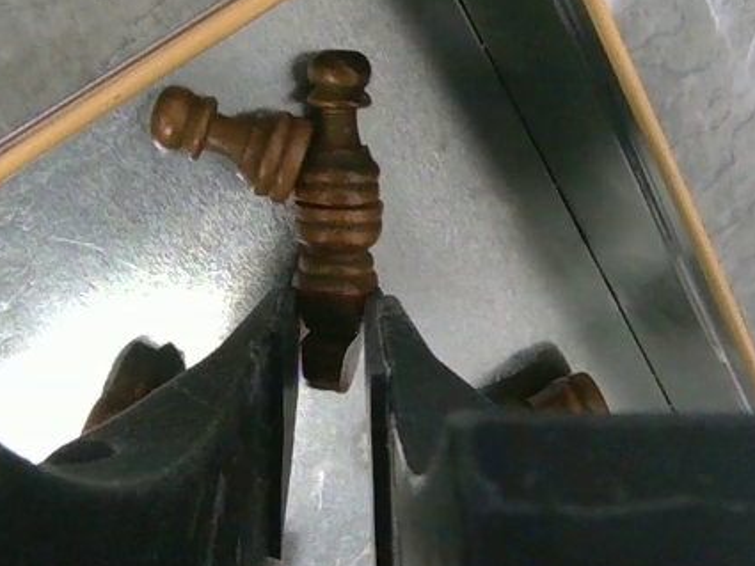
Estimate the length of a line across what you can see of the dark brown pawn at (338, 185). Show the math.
Physical size ≈ 6.5 cm
Opposite edges: (336, 50), (342, 391)
Size in pixels = sqrt((342 - 336)^2 + (391 - 50)^2) = 341 px
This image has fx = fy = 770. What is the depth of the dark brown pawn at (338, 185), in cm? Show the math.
Distance from the camera = focal length * physical size / size in pixels = 770 * 6.5 / 341 = 14.7 cm
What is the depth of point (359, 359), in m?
0.164
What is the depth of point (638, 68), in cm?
16.6
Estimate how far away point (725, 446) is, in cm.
3.3
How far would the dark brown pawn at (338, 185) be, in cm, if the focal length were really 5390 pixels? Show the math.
Distance from the camera = focal length * physical size / size in pixels = 5390 * 6.5 / 341 = 102.7 cm
